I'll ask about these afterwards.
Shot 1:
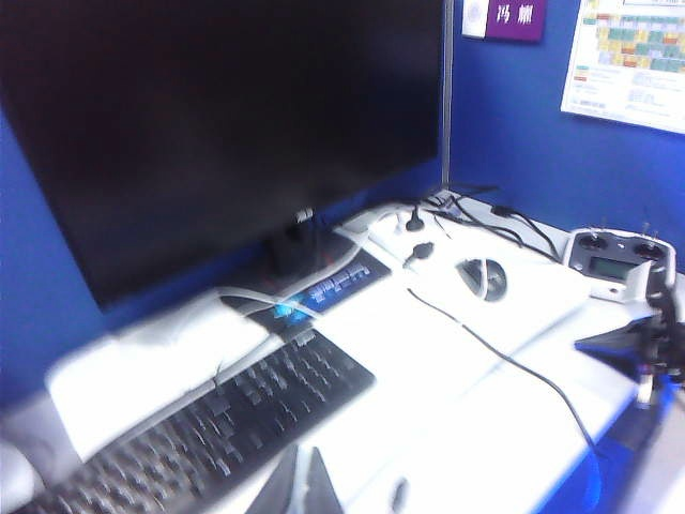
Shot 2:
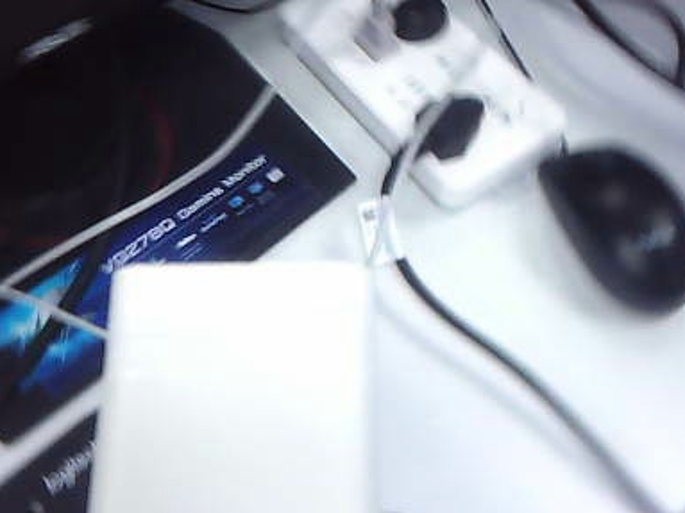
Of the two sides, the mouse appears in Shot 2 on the right.
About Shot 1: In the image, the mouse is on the right.
